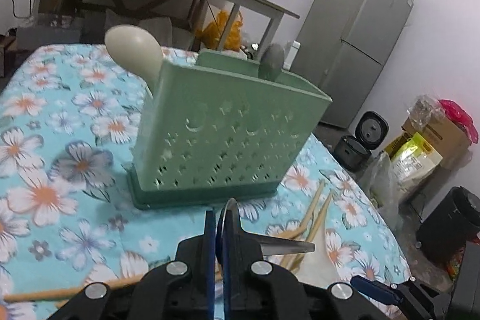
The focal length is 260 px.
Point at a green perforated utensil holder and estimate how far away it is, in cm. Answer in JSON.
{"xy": [226, 136], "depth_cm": 22.3}
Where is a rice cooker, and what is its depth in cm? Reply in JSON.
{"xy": [360, 140], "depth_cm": 171.8}
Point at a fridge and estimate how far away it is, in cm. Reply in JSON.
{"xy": [360, 35], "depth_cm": 164.2}
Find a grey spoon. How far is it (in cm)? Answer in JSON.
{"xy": [273, 60], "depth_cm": 23.9}
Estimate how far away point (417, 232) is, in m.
1.31
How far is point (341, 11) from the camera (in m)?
1.68
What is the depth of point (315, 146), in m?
0.47
